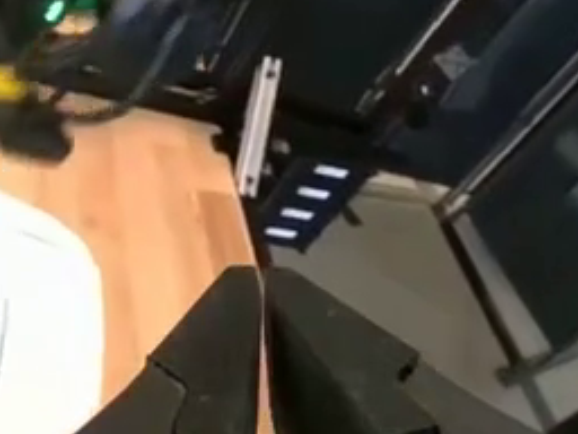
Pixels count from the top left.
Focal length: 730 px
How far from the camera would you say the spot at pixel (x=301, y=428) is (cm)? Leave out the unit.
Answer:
8.4
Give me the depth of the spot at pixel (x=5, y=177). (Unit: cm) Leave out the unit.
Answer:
63.9
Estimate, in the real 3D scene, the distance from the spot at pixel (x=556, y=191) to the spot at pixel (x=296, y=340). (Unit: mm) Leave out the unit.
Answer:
2359
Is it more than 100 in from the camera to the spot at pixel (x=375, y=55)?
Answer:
No
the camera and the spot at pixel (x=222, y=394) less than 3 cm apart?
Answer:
No
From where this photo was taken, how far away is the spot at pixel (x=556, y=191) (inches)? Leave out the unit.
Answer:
90.8
